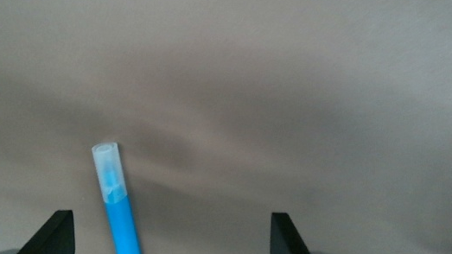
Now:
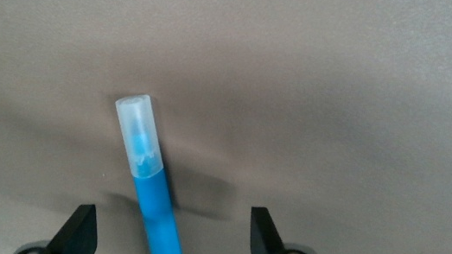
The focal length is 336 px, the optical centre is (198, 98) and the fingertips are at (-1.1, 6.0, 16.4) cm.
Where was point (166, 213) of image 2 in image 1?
[129, 227]
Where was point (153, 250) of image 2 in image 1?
out of view
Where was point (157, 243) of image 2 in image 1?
[123, 252]
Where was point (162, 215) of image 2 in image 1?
[127, 229]
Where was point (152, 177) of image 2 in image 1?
[118, 202]
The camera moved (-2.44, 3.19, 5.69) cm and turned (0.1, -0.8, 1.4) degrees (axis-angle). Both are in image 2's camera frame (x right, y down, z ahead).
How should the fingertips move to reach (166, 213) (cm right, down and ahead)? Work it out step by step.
In image 1: (129, 227)
Lens distortion: small
Without the rotation = (129, 227) rotated by (-0.1, 0.8, -1.4) degrees = (137, 229)
Shift in x = 137 - 166 = -29 px
Pixels from centre = 137 - 198 = -61 px
Depth = (focal length * move right - pixels from centre * move ahead) / shift = (336 * (-2.44) - (-61) * 5.69) / (-29) = (-819.84 - (-347.09)) / (-29) = -472.75 / (-29) = 16.3 cm
Right of the camera = (x - centre x) * depth / focal length = (166 - 198) * 16.3 / 336 = -1.6 cm
Down from the camera = (y - centre y) * depth / focal length = (213 - 98) * 16.3 / 336 = 5.6 cm
Offset = (right, down, depth) - fingertips = (-1.6, 5.6, 16.3) - (-1.1, 6.0, 16.4) = (-0.5, -0.4, -0.1) cm
Between the fingers? yes
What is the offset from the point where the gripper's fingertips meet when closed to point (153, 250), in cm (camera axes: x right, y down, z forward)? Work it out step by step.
In image 1: out of view, so can't triangulate
Estimated depth ≈ 16.4 cm
Right of the camera = (x - centre x) * depth / focal length = (153 - 198) * 16.4 / 336 = -2.2 cm
Down from the camera = (y - centre y) * depth / focal length = (250 - 98) * 16.4 / 336 = 7.4 cm
Offset = (right, down, depth) - fingertips = (-2.2, 7.4, 16.4) - (-1.1, 6.0, 16.4) = (-1.1, 1.4, 0.0) cm
Between the fingers? maybe
